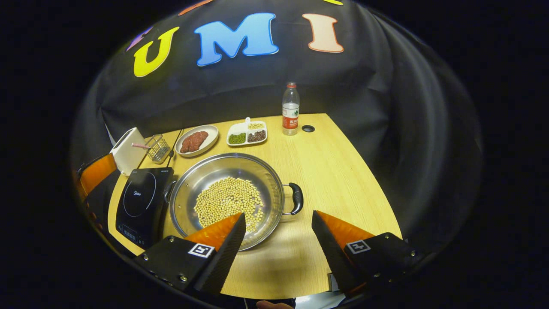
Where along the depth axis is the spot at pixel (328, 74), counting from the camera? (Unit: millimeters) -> 490 mm
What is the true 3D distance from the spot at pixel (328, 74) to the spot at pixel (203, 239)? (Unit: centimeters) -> 71.9 cm
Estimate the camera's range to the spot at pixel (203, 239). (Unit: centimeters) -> 7.9 cm
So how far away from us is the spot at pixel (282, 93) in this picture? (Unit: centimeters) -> 56.8 cm
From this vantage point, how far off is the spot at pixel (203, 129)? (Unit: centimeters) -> 58.4 cm
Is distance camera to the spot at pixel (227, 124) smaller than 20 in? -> No
